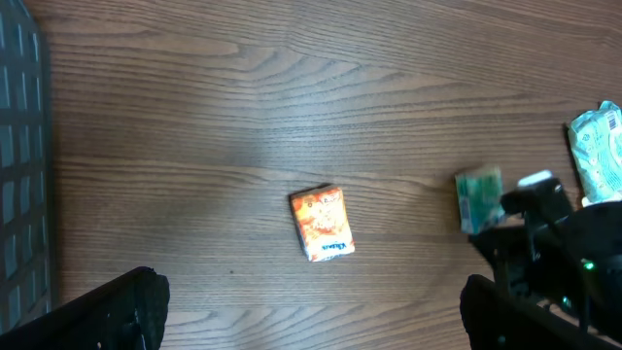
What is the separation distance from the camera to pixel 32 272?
0.780 ft

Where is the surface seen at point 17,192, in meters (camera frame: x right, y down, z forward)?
(-0.202, 0.012, 0.213)

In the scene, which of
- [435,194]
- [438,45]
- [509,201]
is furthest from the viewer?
[435,194]

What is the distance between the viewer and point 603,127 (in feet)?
1.377

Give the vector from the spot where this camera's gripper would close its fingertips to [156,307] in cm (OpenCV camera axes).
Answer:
(-4.7, 0.7, 0.1)

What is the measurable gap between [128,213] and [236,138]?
129mm

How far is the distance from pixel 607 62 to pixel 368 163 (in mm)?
376

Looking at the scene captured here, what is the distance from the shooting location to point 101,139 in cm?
29.3

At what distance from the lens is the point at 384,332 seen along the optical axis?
406mm

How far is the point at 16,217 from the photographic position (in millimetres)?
212

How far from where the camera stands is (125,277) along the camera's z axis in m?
0.083

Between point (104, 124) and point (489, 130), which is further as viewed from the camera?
point (489, 130)

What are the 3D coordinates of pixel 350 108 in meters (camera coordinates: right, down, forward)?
(0.042, -0.075, 0.349)

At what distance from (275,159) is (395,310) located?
0.249 metres

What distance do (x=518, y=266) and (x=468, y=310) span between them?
27.5 centimetres

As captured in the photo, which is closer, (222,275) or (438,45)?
(222,275)

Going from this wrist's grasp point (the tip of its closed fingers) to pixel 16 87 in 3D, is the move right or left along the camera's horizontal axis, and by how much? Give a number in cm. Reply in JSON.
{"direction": "left", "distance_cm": 19.9}

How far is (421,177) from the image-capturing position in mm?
385

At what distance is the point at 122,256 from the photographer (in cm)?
31.4

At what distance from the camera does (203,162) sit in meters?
0.320

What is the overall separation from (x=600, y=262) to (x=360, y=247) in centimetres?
21.8

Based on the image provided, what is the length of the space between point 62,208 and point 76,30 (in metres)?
0.162

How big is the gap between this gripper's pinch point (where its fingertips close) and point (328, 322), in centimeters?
32.3

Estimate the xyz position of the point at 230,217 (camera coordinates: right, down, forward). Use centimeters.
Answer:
(-8.7, 4.4, 33.5)

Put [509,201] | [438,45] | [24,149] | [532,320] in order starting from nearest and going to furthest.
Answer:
[532,320] < [24,149] < [509,201] < [438,45]

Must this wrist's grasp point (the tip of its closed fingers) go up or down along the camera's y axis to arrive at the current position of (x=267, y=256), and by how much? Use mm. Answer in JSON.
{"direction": "down", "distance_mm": 56}
